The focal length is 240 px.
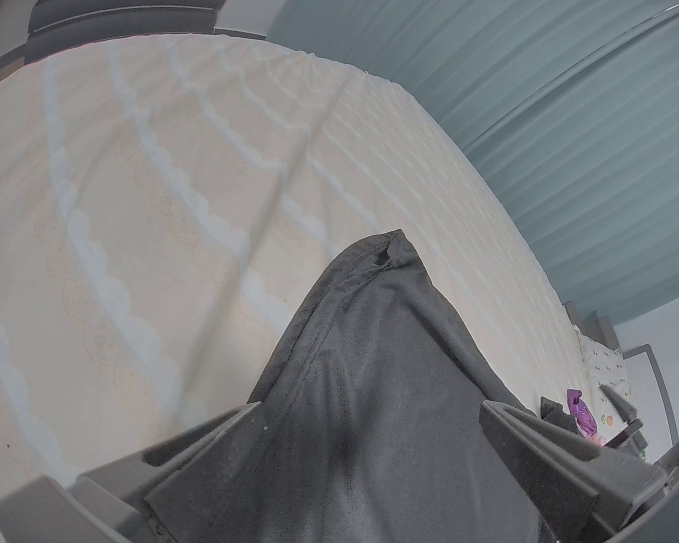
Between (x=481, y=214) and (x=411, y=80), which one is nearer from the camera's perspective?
(x=481, y=214)

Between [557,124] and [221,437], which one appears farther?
[557,124]

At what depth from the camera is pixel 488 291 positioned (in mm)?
360

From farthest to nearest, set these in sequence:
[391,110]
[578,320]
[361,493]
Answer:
[578,320], [391,110], [361,493]

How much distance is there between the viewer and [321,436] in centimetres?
11.9

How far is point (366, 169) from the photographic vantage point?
0.308 meters

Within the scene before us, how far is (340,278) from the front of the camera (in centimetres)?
18.6

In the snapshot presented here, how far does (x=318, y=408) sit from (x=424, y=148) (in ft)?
2.019

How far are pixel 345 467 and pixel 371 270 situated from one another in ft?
0.497

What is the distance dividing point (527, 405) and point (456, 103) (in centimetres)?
142.9

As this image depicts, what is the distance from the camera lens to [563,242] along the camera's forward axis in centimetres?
104.2

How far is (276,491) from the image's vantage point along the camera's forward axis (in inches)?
3.59

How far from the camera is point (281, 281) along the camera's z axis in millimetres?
162

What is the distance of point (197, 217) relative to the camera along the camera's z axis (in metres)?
0.150

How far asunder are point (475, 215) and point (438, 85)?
105.6cm

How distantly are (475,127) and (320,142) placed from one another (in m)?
1.261

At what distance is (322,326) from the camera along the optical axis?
0.159m

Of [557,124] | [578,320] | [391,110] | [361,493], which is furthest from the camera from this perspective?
[578,320]

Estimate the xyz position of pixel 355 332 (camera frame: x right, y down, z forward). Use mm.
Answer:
(11, 45, 168)

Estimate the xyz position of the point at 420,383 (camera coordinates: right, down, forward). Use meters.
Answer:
(0.068, 0.095, 0.179)

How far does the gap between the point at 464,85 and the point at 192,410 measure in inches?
61.56

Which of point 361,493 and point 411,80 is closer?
point 361,493

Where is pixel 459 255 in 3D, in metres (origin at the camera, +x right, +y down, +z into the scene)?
(0.190, -0.029, 0.348)
